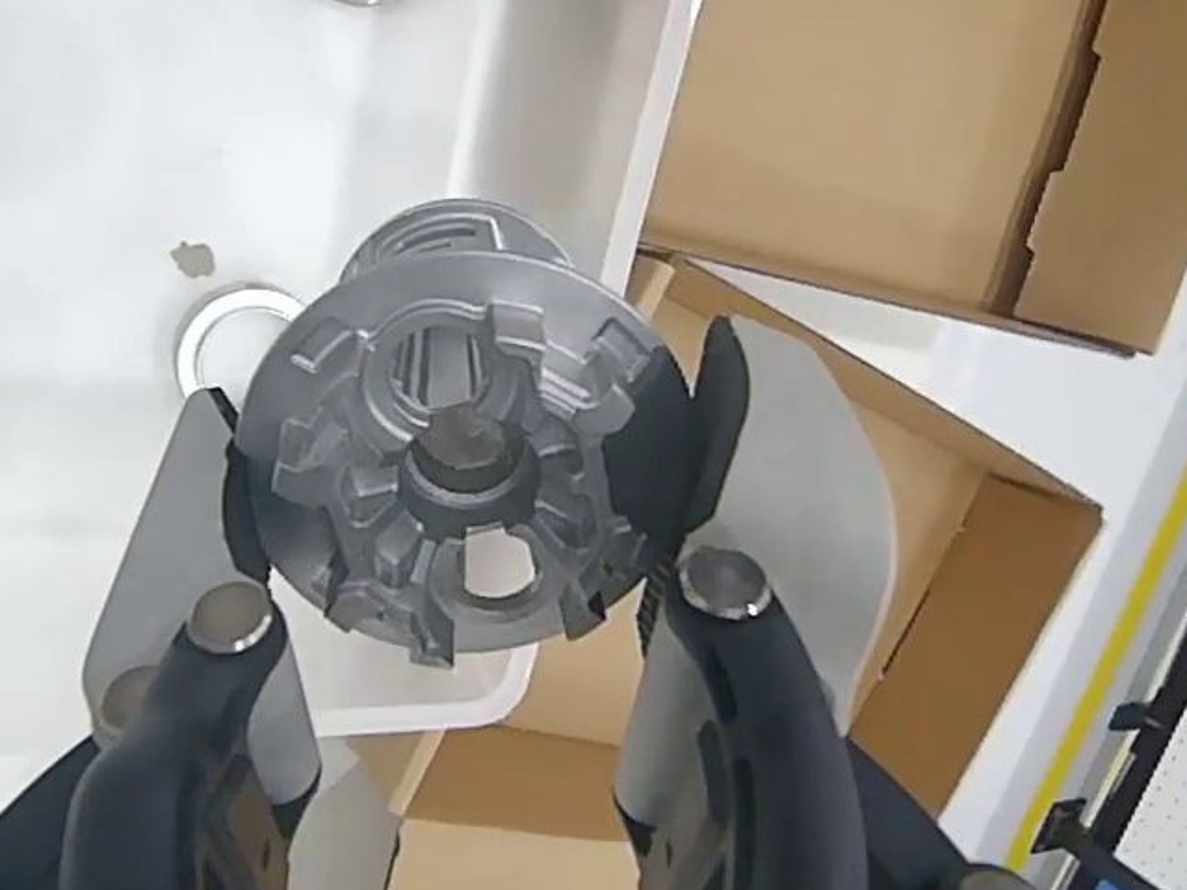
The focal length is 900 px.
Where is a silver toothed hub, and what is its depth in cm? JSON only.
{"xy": [444, 402], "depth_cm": 10.7}
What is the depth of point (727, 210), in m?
0.363
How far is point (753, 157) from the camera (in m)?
0.362
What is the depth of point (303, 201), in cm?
30.0
